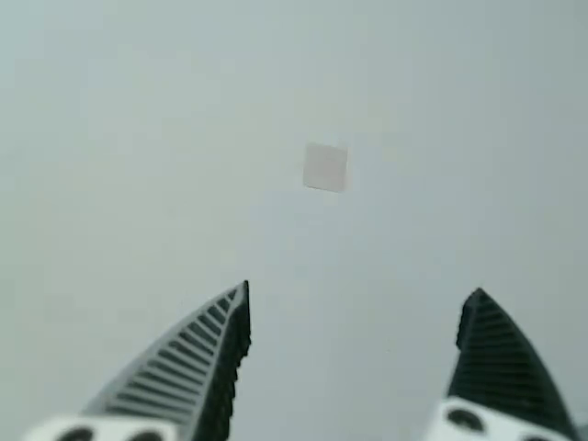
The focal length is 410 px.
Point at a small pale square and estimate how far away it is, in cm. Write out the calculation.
Location: (325, 168)
Edges: (322, 190), (328, 145)
Size in the image = sqrt((328 - 322)**2 + (190 - 145)**2) = 45 px
Real size ~ 5.8 cm
Distance = focal length * real size / size in the image = 410 * 5.8 / 45 = 52.8 cm
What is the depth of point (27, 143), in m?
0.443
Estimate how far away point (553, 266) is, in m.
0.597
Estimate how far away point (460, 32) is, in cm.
56.9
